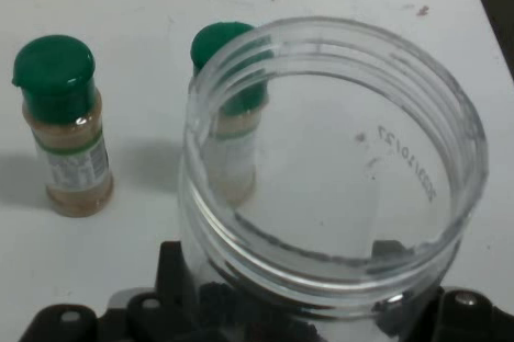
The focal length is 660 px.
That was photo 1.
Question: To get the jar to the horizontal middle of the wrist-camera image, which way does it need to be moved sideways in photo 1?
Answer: right

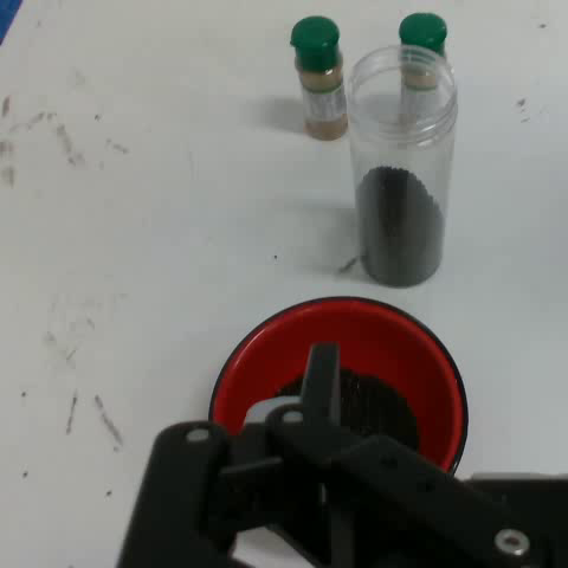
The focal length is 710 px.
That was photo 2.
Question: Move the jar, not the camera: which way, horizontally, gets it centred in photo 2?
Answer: left

